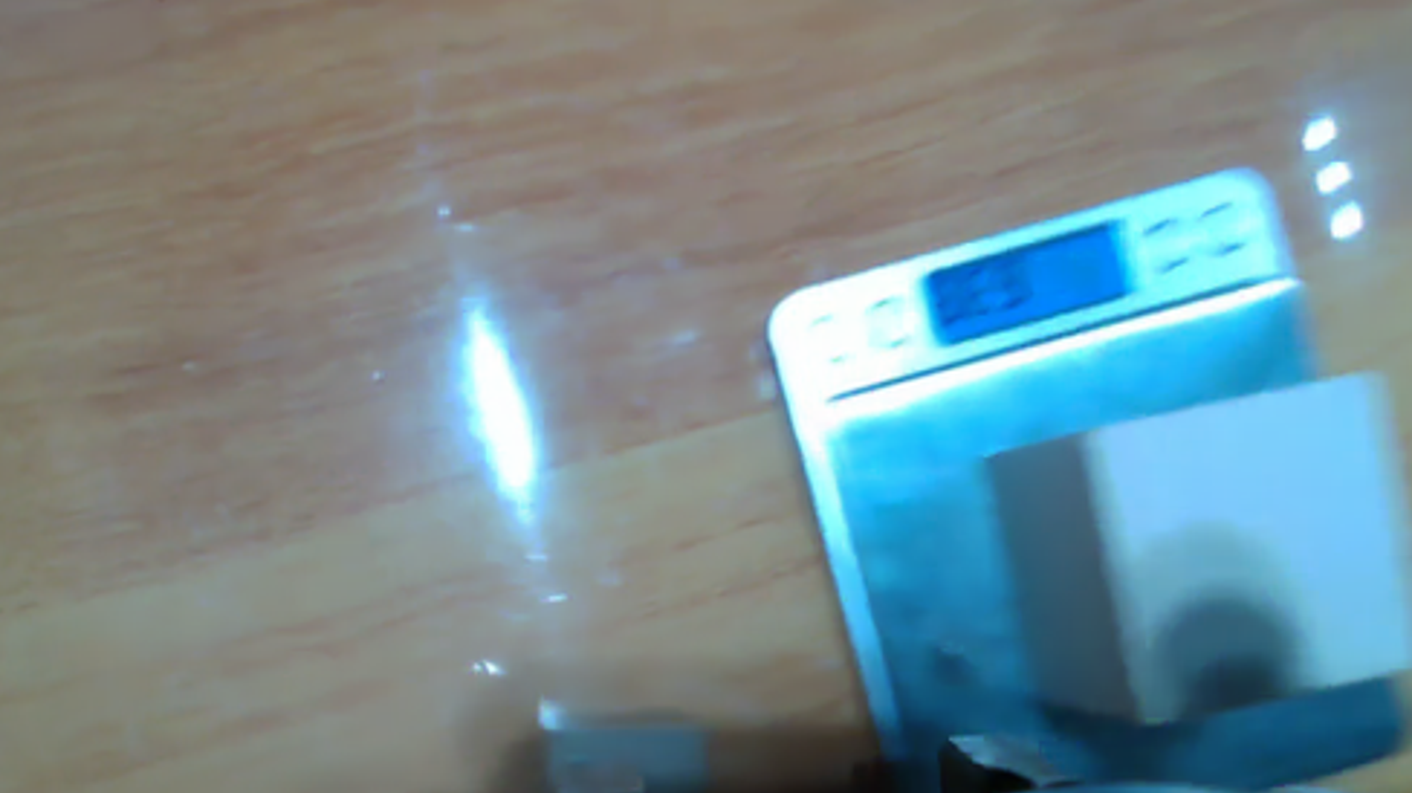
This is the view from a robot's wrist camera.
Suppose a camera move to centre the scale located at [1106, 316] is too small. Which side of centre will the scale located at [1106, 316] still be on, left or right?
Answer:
right
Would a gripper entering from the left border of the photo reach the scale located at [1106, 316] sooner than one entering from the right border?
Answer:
no
